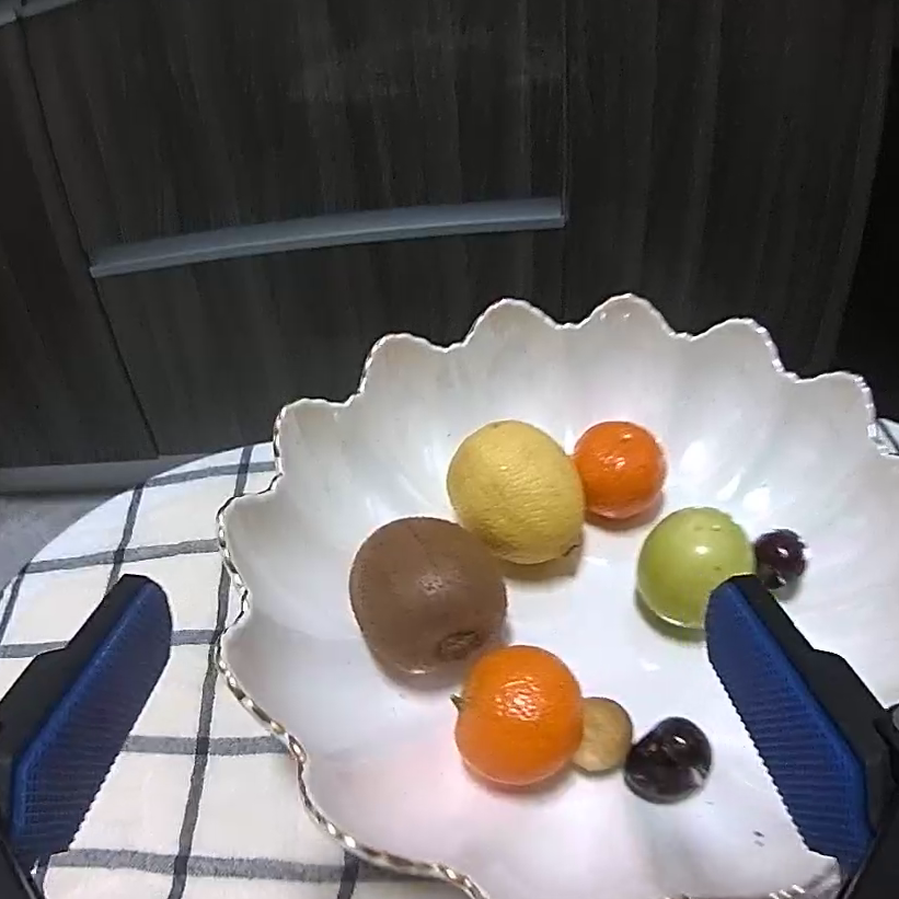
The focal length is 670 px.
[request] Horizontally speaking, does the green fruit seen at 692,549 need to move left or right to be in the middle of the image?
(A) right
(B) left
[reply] (B)
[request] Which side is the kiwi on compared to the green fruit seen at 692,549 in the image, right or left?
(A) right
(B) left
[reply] (B)
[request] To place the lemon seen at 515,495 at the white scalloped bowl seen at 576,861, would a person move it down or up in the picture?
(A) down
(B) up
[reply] (A)
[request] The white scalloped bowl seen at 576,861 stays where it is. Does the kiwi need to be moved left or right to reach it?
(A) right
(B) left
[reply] (A)
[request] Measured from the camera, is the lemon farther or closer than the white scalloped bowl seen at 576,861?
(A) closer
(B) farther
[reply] (B)
